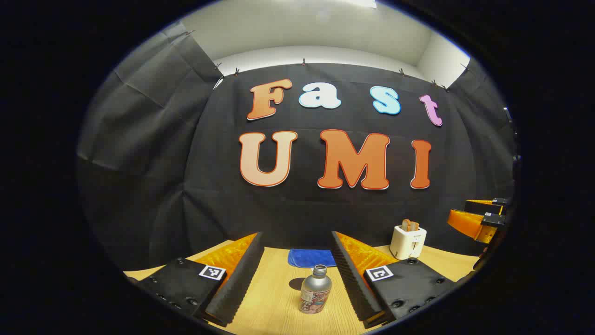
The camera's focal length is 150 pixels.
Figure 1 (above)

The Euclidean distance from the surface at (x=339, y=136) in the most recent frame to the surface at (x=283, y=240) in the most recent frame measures 599 mm.
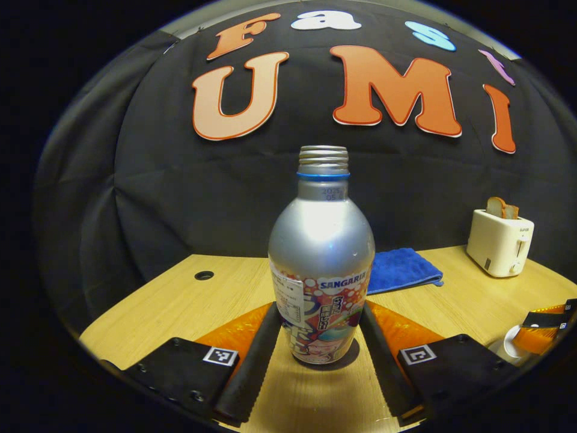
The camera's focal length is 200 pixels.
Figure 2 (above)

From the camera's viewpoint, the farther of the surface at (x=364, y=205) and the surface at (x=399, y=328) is the surface at (x=364, y=205).
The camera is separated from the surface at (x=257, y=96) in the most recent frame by 375 mm.
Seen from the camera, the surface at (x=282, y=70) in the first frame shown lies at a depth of 881 mm.
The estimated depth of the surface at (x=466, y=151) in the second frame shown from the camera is 326 mm.
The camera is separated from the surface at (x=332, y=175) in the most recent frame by 86 mm.
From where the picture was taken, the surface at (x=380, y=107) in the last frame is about 327 mm away.
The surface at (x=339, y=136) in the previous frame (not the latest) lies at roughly 648 mm from the camera.
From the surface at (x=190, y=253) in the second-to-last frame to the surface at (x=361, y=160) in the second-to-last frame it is 1029 mm.
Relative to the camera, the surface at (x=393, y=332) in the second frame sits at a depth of 78 mm.
